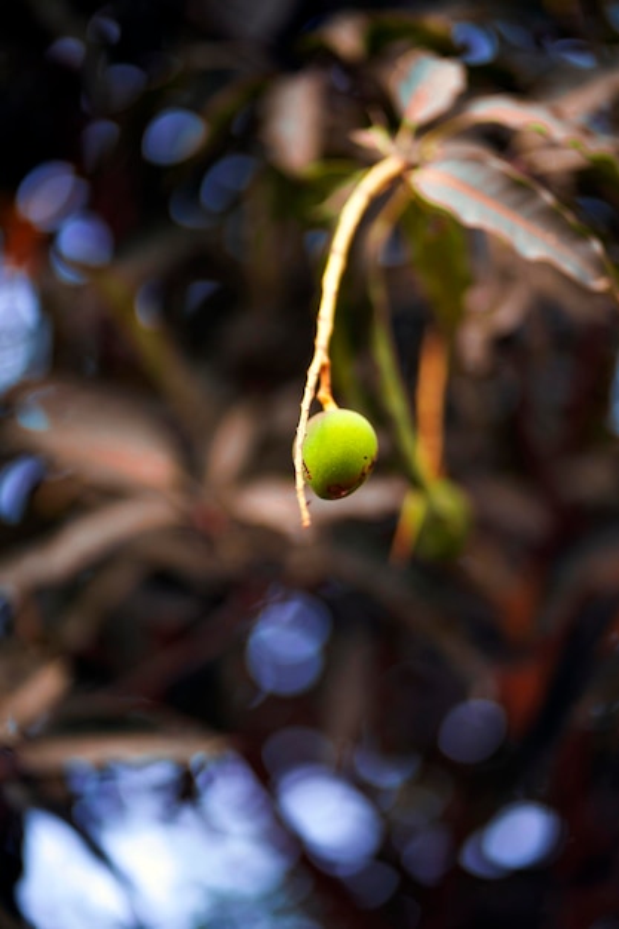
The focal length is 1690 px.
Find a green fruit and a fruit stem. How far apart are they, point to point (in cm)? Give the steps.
Green fruit: pixel (339, 453), depth ≈ 63.8 cm
Fruit stem: pixel (330, 300), depth ≈ 65.6 cm
Offset across the image ≈ 6.0 cm
Depth offset = 65.6 − 63.8 = 1.8 cm
Total distance = √(offset across the image² + depth offset²) = √(6.0² + 1.8²) = 6.3 cm
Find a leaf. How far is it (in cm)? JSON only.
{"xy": [512, 212], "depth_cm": 77.6}
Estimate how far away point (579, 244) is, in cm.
77.3
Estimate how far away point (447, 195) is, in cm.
77.2
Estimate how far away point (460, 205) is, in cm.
76.9
